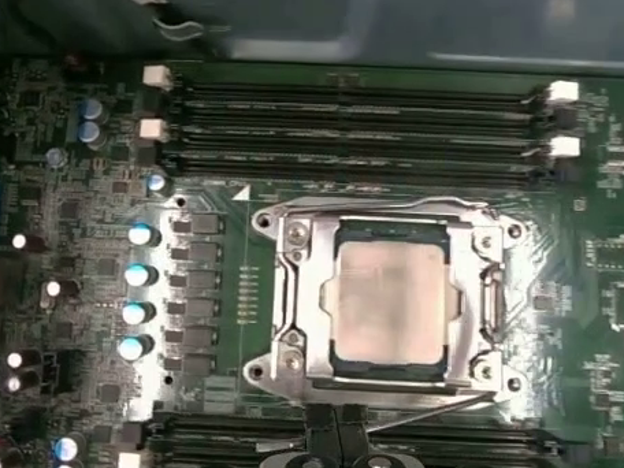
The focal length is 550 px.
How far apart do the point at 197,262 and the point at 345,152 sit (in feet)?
0.226

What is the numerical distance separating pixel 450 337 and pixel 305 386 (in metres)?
0.055

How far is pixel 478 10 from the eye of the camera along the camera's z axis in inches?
6.73

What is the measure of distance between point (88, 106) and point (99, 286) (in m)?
0.068

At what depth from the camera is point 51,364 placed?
19.0cm

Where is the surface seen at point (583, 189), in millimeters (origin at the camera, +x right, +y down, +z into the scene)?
(103, -17, 208)

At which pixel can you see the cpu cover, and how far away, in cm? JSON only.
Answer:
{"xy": [300, 294], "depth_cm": 19.7}

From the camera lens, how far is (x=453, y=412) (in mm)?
197

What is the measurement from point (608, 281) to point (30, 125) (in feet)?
0.750

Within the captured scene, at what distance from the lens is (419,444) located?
19.5 centimetres

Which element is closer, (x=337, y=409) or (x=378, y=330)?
(x=337, y=409)

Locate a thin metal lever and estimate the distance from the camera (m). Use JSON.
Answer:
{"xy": [446, 411], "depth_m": 0.197}

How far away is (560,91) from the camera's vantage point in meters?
0.192

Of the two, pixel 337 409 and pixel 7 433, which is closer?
pixel 337 409

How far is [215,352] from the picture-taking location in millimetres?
199

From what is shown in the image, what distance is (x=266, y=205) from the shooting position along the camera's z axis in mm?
205

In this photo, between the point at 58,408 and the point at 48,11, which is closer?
the point at 48,11

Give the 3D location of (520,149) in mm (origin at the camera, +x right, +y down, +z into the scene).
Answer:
(78, -32, 205)

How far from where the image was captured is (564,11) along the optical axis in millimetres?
170
